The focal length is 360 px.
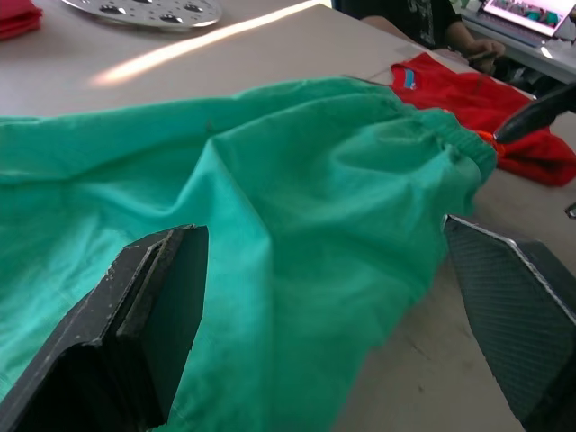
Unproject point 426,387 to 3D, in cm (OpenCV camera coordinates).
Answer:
(5.9, 7.5, 15.2)

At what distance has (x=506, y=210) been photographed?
0.291 meters

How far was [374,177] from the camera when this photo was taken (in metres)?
0.212

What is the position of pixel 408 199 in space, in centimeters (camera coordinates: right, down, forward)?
(6.5, -0.8, 19.3)

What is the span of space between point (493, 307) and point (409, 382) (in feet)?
0.301

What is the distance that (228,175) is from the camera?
0.161 meters

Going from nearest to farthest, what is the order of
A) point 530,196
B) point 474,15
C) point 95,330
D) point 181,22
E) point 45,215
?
point 95,330
point 45,215
point 530,196
point 181,22
point 474,15

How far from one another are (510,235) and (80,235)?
0.175m

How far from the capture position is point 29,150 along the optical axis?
0.176 meters

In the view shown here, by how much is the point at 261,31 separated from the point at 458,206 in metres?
0.409

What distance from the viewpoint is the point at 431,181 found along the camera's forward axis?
0.205m

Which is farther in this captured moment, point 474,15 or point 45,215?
point 474,15

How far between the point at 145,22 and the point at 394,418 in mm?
461

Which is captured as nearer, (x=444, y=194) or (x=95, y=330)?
(x=95, y=330)

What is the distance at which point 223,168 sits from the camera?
6.36 inches

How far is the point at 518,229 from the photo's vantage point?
0.898ft

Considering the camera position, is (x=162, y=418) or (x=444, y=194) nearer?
(x=162, y=418)

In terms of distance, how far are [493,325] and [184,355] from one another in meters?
0.067

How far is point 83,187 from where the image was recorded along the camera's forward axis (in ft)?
0.610

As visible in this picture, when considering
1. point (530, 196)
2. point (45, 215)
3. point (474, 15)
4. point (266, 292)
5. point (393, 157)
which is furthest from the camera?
point (474, 15)

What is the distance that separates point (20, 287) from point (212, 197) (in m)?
0.087

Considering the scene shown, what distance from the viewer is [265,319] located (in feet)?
0.372

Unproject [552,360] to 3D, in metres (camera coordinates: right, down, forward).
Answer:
(0.045, 0.025, 0.060)
